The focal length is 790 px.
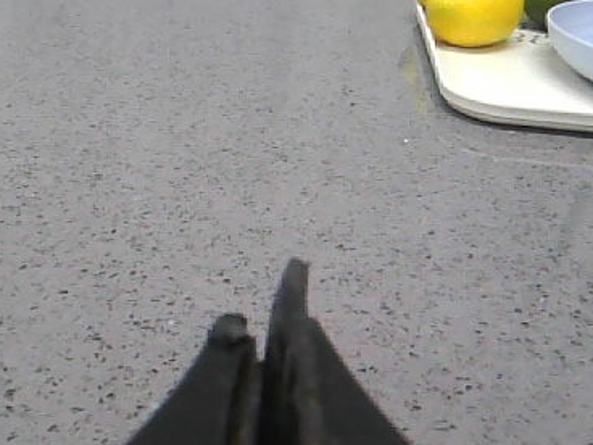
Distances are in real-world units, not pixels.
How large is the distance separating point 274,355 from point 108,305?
5.77 inches

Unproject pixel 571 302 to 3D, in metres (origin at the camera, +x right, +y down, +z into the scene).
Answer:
(0.096, 0.028, 0.280)

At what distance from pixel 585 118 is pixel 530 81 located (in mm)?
91

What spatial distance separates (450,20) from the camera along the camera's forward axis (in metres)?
0.537

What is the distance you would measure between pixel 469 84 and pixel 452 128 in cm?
8.1

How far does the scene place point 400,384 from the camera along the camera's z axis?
0.766ft

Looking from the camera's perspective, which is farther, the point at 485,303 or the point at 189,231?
the point at 189,231

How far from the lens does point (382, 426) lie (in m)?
0.088

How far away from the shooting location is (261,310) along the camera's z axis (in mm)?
260

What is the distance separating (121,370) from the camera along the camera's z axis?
22.8 cm

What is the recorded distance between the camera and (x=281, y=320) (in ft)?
0.393

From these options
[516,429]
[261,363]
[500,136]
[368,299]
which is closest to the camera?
[261,363]

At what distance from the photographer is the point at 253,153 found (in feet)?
1.215

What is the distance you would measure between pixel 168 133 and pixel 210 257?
0.117 meters

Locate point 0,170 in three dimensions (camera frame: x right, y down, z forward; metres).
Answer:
(-0.126, -0.022, 0.333)

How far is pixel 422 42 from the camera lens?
0.573 m

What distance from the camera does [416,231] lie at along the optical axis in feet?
1.037

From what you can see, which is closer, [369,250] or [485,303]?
[485,303]

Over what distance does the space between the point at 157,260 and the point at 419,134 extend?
18.1 centimetres

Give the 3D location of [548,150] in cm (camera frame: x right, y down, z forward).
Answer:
(12.8, -3.7, 40.5)

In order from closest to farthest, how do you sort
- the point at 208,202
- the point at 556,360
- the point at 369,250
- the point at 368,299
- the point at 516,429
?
the point at 516,429
the point at 556,360
the point at 368,299
the point at 369,250
the point at 208,202

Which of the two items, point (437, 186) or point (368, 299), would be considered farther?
point (437, 186)

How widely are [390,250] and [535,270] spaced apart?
0.054m
